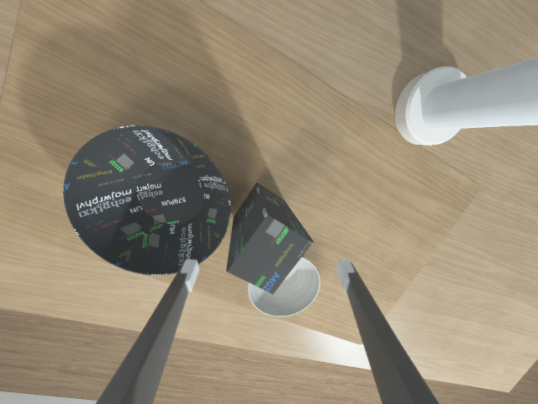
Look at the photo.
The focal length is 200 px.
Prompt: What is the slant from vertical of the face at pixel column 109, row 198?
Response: 36°

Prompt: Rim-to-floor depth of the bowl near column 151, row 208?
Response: 2 in

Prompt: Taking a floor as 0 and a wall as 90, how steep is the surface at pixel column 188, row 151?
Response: 58°

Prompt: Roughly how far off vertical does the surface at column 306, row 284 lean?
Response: 49°

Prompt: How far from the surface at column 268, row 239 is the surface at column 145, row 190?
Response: 7 in

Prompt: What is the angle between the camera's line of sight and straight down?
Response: 17°

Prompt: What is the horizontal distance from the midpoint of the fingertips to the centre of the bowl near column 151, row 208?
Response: 4 in

